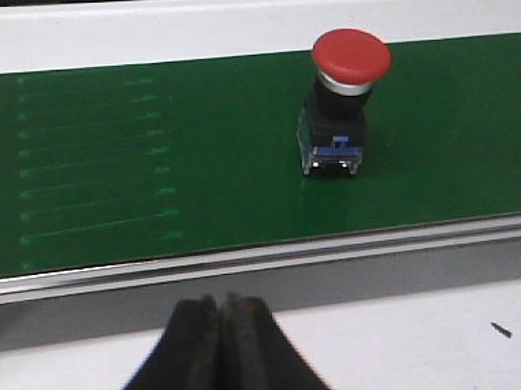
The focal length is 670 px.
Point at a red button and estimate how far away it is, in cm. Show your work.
Position in the image: (352, 56)
Endpoints: (313, 56), (390, 56)
Apparent size = 390 - 313 = 77 px
Real size ≈ 3.5 cm
Distance from the camera = focal length × real size / apparent size = 670 × 3.5 / 77 = 30.5 cm
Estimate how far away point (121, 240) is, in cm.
33.5
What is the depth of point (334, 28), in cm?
57.1
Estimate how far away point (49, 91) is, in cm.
40.1
